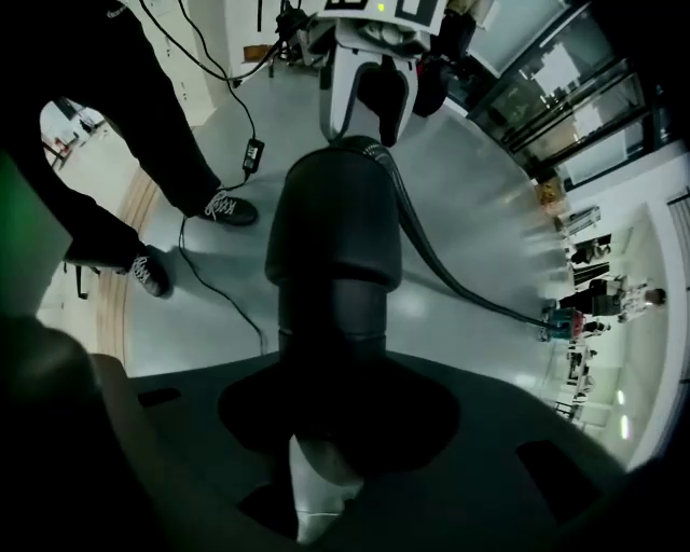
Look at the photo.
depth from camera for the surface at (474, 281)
The camera is 76.7 centimeters from the surface at (474, 281).
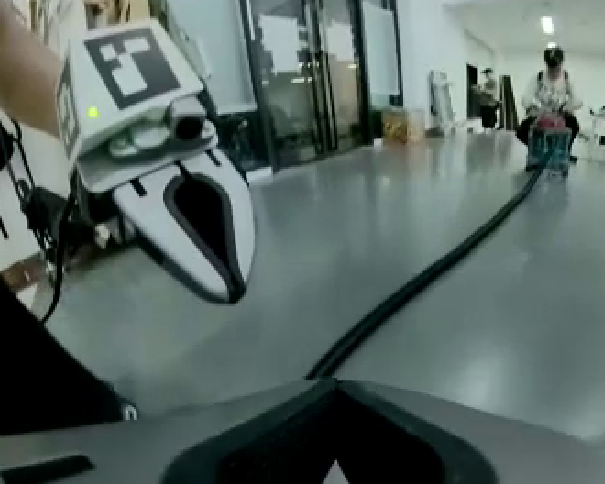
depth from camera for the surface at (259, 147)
The camera is 268.9 centimeters from the surface at (259, 147).
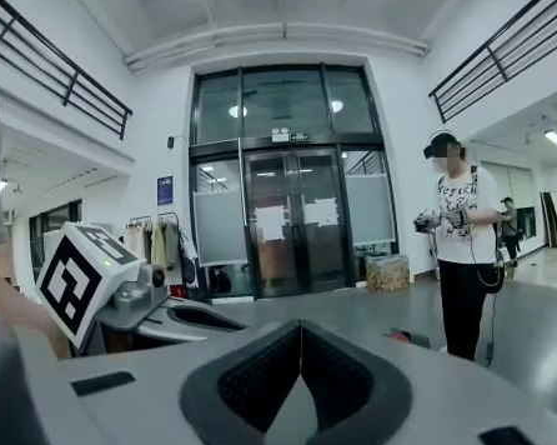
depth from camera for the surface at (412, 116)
The camera is 280.5 centimeters from the surface at (412, 116).
